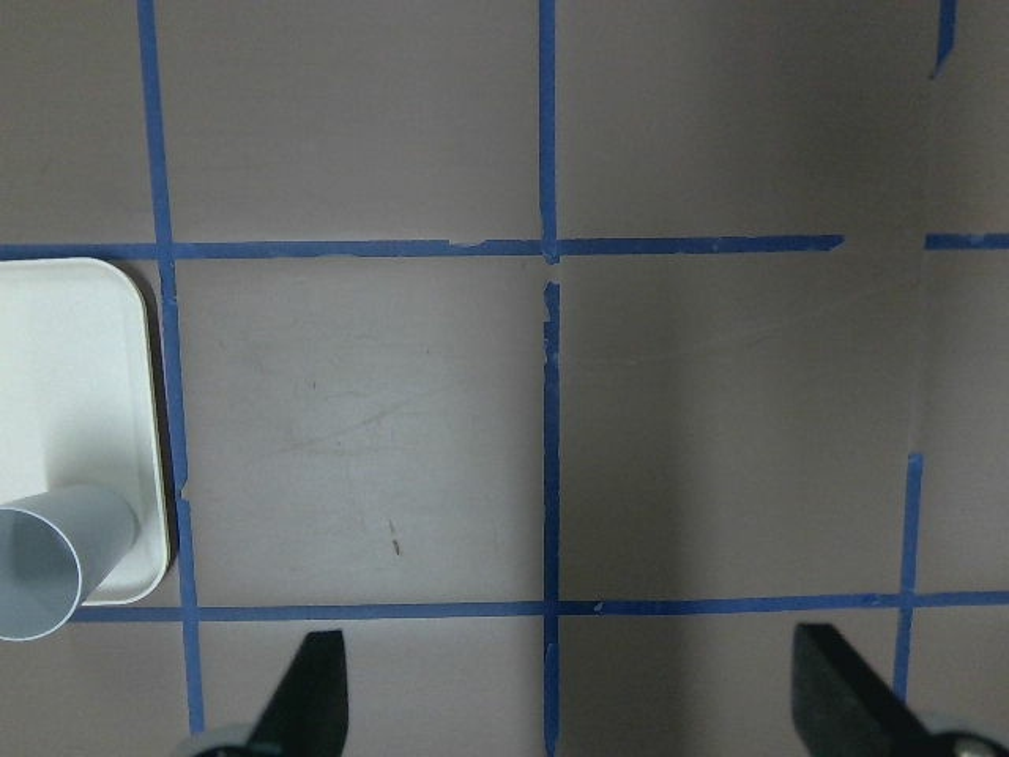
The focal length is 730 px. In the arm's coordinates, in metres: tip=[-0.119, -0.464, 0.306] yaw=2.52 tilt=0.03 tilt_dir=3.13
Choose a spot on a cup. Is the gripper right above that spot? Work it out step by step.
Cup: at (65, 536)
Spot straight below the gripper: (519, 423)
Gap right in the image ≈ -0.249 m
Gap up in the image ≈ -0.044 m
Image right, in the arm's axes = (cos(yaw), sin(yaw)) = (cos(2.52), sin(2.52)) = (-0.813, 0.582)
Image up, in the arm's axes = (-sin(yaw), cos(yaw)) = (-0.582, -0.813)
Move = gap right × image right + gap up × image up = -0.249 × (-0.813, 0.582) + (-0.044) × (-0.582, -0.813) = (0.228, -0.109) m
Goal = tip + move = (-0.119, -0.464) + (0.228, -0.109) = (0.109, -0.573) m
Length of the move = √(0.228² + (-0.109)²) = 0.253 m
Lined up (within 0.02 m)? 0.253 ≥ 0.02, so no
